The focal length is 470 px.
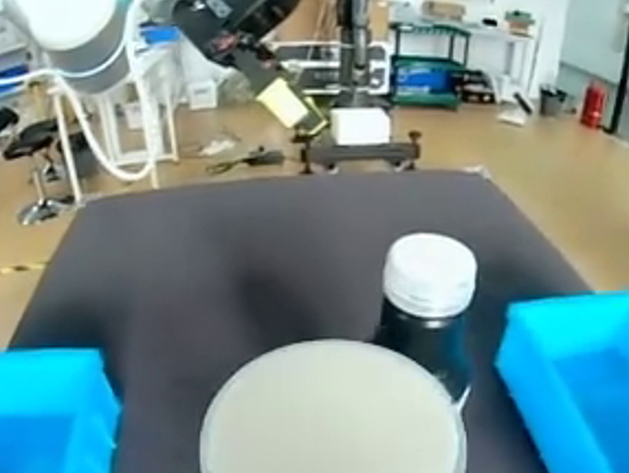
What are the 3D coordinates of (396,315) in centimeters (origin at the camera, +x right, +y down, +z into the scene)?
(3.6, 3.5, 20.2)

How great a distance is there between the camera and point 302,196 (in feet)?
2.252

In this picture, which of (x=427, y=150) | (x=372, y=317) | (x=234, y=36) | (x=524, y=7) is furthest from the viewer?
(x=524, y=7)

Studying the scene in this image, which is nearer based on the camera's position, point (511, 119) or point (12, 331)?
point (12, 331)

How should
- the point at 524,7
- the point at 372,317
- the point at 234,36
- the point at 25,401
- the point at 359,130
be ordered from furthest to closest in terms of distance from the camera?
1. the point at 524,7
2. the point at 359,130
3. the point at 372,317
4. the point at 234,36
5. the point at 25,401

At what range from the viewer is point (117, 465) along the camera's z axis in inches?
12.18

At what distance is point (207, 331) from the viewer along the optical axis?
445 millimetres

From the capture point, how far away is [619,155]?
3.235 metres

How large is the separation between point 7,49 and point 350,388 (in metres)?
4.674

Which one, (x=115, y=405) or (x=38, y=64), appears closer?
(x=115, y=405)

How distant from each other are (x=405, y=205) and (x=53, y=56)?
1.687ft

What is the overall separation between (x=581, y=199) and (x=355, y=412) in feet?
9.489

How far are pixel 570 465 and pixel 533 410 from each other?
0.211ft

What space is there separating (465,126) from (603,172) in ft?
3.745

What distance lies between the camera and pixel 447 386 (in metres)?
0.214

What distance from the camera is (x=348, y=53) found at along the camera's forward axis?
99.77 inches

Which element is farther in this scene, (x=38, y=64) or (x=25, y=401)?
(x=38, y=64)

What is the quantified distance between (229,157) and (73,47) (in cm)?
254.1

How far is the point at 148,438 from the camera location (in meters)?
0.333

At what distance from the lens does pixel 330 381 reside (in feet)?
0.261

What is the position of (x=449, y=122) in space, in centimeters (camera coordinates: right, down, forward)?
(106.2, -94.9, 357.7)

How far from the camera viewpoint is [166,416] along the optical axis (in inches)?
13.93

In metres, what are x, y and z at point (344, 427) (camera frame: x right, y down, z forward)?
(0.005, 0.031, 0.072)
